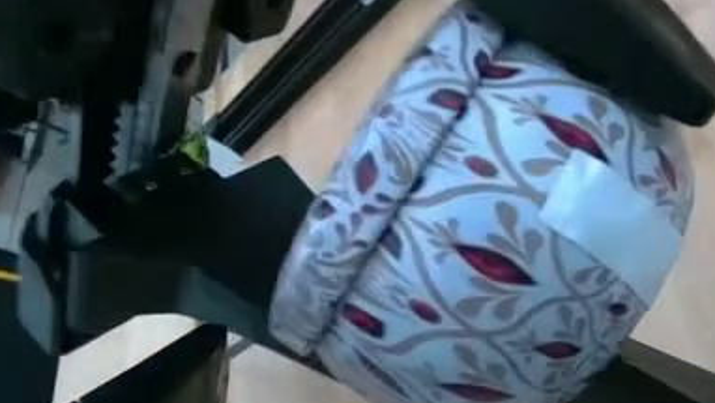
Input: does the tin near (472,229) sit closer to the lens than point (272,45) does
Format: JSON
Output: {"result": true}
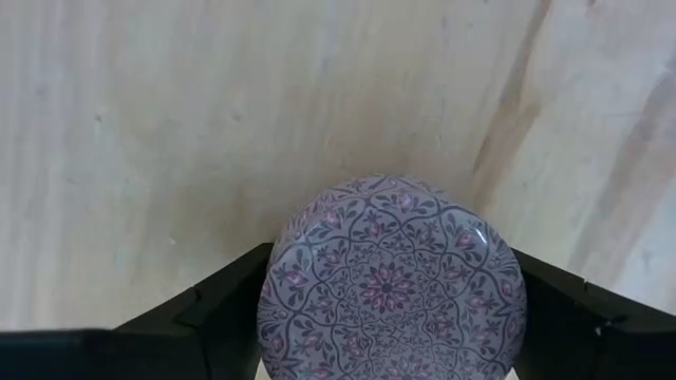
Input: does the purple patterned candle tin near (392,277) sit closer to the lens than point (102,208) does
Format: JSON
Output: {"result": true}
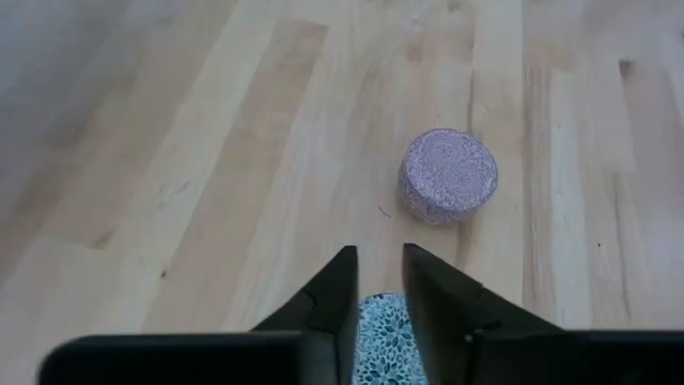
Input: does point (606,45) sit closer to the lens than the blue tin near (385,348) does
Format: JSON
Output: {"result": false}
